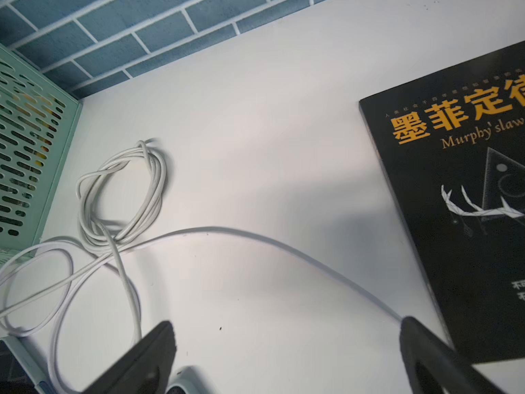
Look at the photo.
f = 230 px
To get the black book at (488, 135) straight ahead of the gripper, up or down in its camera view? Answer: Up
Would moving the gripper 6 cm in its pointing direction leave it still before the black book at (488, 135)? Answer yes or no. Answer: Yes
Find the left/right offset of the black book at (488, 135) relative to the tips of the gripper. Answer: 16.9 cm to the right
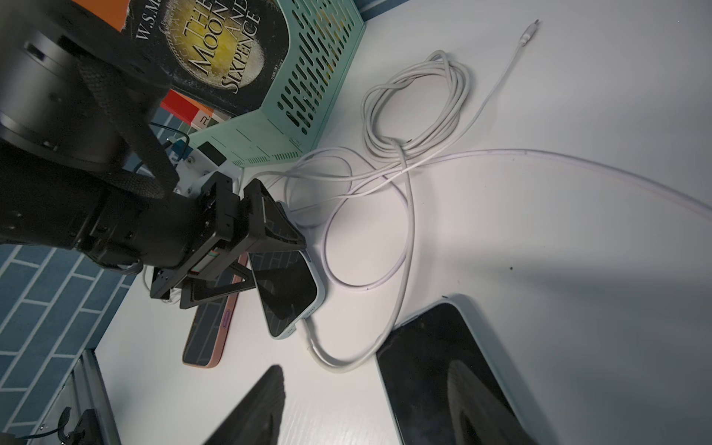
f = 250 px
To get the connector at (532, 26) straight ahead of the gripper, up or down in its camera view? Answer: Up
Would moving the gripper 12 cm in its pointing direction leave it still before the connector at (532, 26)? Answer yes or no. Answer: Yes
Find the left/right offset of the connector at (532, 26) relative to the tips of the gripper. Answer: 16.7 cm to the right
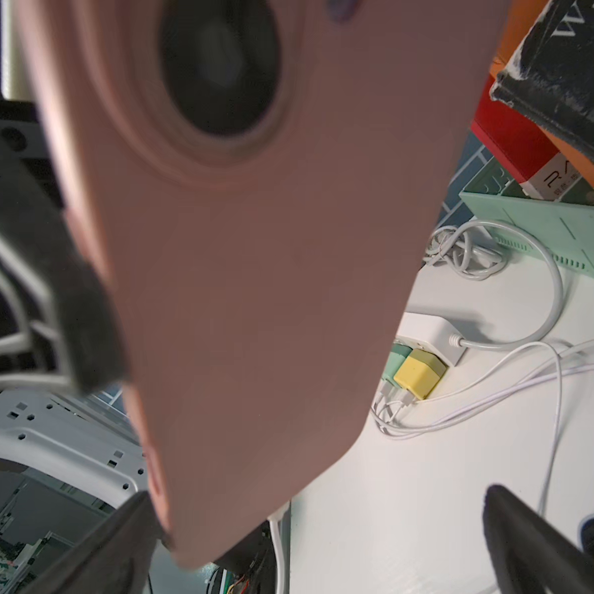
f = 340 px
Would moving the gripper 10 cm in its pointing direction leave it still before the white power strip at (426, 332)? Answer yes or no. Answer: Yes
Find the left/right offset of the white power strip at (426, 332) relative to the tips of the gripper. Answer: 12.4 cm to the right
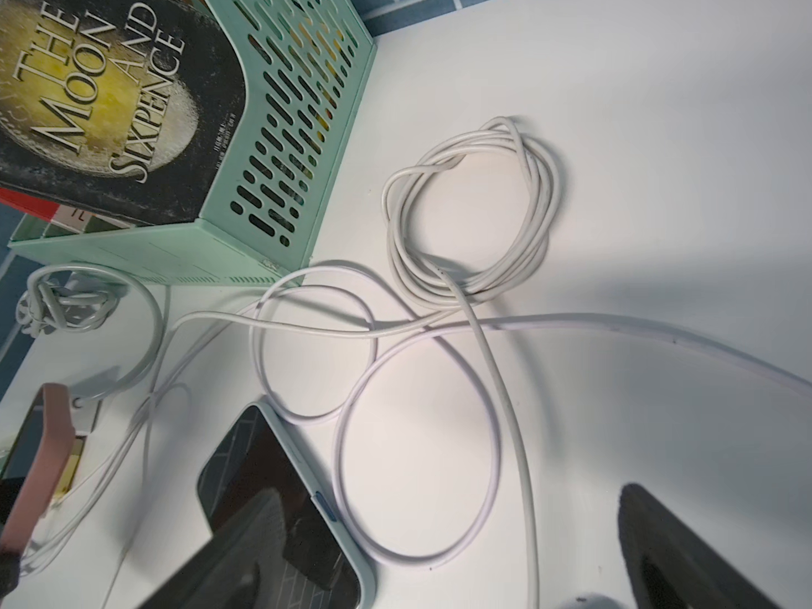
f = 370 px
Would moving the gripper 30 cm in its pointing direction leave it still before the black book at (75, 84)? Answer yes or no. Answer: No
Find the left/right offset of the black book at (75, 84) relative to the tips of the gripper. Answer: 23.0 cm to the left
